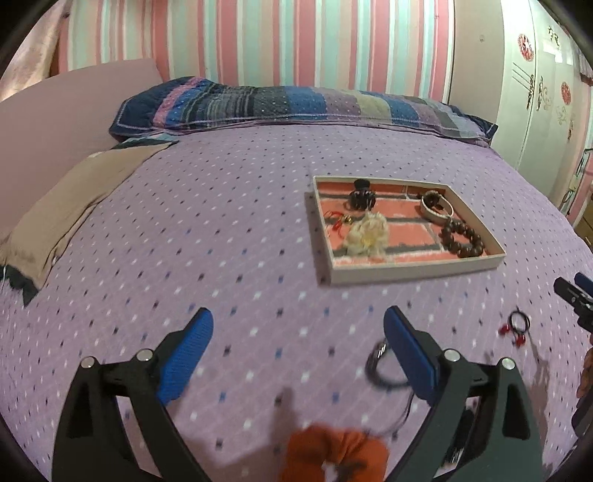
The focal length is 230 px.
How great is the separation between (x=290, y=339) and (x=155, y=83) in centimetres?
178.9

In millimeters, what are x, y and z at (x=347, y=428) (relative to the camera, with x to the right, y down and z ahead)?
(46, 167, 152)

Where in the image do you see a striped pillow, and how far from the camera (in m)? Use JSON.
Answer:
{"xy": [297, 103], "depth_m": 0.890}

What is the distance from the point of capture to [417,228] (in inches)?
14.67

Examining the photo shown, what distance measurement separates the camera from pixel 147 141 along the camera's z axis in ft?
2.49

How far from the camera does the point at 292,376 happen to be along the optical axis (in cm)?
19.5

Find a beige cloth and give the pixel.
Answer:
[70,207]

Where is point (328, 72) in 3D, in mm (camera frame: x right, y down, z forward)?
(223, -1195, 1256)

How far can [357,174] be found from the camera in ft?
1.70

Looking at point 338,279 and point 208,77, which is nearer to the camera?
point 338,279

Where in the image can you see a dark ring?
(378, 366)

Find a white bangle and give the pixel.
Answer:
(437, 207)

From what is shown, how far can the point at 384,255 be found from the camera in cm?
32.3

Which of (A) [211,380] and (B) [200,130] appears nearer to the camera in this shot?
(A) [211,380]

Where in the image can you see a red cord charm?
(337,219)

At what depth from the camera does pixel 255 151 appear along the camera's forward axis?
648 mm

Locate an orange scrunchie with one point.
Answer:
[333, 457]

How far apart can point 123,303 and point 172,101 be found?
1131 mm

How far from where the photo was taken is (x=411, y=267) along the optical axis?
269 mm

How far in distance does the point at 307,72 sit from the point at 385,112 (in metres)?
0.74

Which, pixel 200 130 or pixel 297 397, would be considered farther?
pixel 200 130

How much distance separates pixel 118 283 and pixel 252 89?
128.0 cm

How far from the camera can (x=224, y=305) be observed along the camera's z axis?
0.26 m
